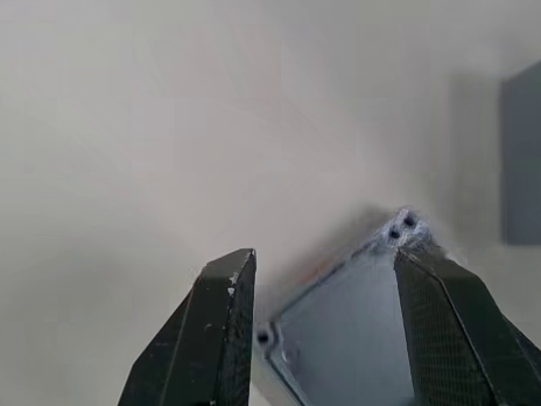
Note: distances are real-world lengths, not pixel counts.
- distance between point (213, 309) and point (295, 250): 10 cm
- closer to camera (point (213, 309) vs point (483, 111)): Point (213, 309)
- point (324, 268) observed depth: 17 cm
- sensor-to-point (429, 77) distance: 18 cm
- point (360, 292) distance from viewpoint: 17 cm
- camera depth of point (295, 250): 17 cm
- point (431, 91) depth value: 18 cm
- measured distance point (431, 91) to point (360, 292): 9 cm
